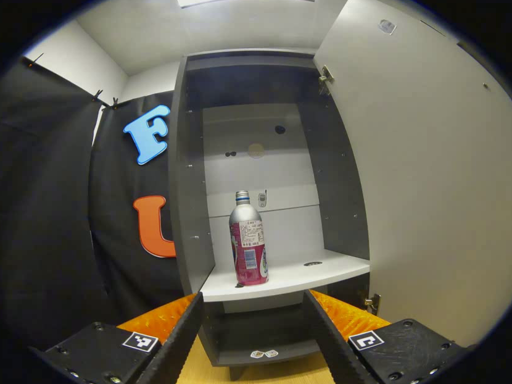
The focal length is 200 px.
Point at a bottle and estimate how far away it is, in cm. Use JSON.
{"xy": [248, 242], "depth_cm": 33.4}
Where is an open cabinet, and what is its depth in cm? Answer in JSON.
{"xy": [191, 230], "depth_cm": 34.6}
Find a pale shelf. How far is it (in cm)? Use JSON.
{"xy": [290, 276], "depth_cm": 35.7}
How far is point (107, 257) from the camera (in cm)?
65.3
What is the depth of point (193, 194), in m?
0.39
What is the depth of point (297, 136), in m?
0.61
